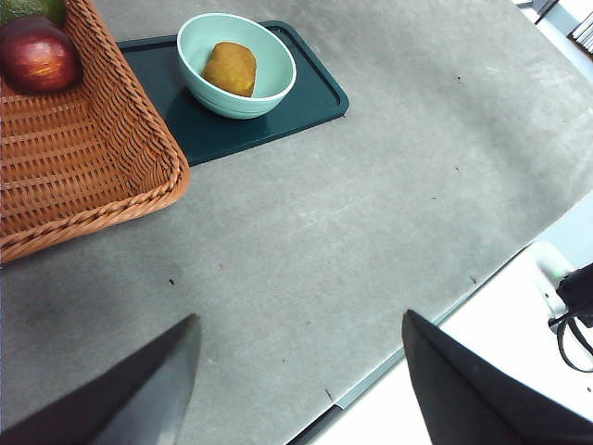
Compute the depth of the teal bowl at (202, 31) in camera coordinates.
That's 18 in.

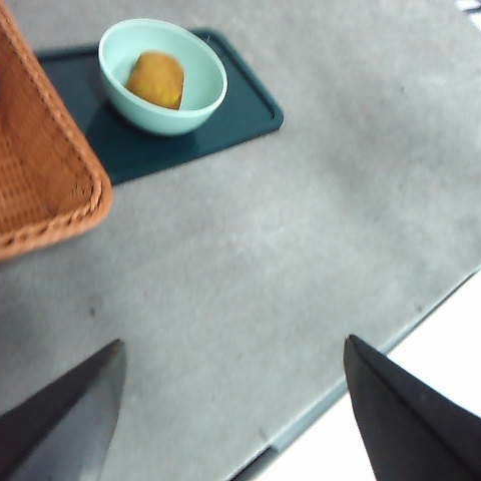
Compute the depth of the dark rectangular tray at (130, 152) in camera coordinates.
That's 17 in.

